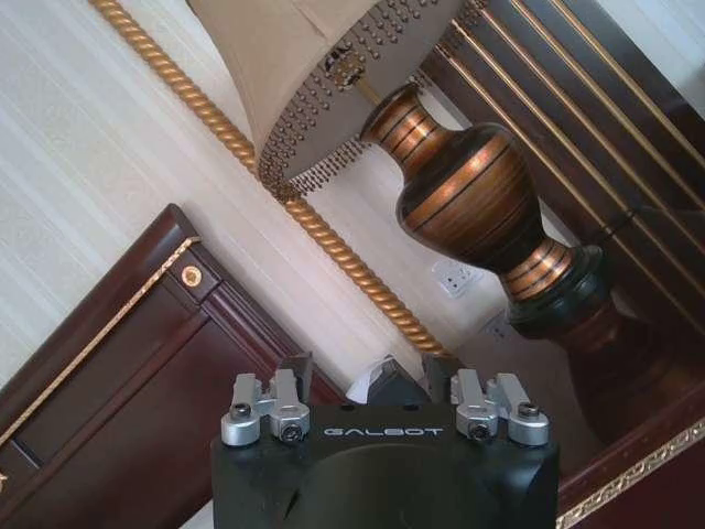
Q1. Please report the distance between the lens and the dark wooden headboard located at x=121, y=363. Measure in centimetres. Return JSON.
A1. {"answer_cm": 117.1}

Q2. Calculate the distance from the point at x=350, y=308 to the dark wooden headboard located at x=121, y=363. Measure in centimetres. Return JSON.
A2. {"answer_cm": 64.4}

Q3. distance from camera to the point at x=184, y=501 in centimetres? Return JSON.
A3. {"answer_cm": 113.8}

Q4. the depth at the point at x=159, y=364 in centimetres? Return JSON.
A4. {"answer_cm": 116.0}

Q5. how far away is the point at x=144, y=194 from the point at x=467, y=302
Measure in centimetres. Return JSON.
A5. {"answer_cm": 95.7}

